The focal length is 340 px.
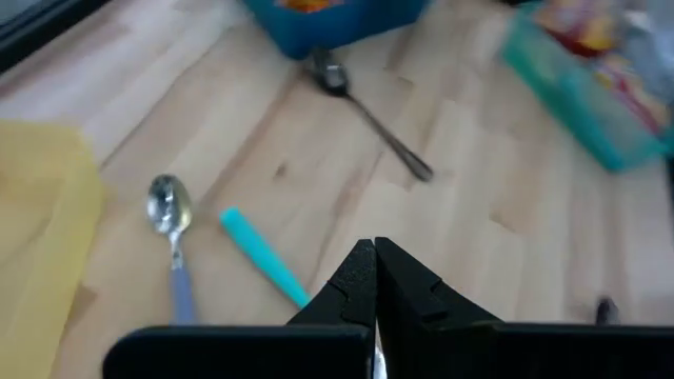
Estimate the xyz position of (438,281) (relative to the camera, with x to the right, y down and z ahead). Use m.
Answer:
(0.022, 0.019, 0.075)

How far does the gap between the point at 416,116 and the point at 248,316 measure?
293 mm

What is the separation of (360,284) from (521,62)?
21.14 inches

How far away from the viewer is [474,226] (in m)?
0.358

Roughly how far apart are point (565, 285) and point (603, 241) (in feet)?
0.299

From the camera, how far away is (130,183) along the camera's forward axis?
11.47 inches

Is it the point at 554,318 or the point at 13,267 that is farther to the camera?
the point at 554,318

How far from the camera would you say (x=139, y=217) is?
0.281 metres

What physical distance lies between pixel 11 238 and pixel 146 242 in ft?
0.309

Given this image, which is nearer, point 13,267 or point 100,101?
point 13,267

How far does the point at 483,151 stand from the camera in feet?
1.357

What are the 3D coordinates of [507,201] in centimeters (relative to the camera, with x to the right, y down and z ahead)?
(18.9, 1.0, 38.4)

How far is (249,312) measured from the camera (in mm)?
268

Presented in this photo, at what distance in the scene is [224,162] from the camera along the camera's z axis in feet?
1.047

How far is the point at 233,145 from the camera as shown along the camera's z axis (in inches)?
13.05

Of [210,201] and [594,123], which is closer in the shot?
[210,201]

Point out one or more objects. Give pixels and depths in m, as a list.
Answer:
- teal-handled spoon (263, 267): 0.278 m

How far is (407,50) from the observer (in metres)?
0.471
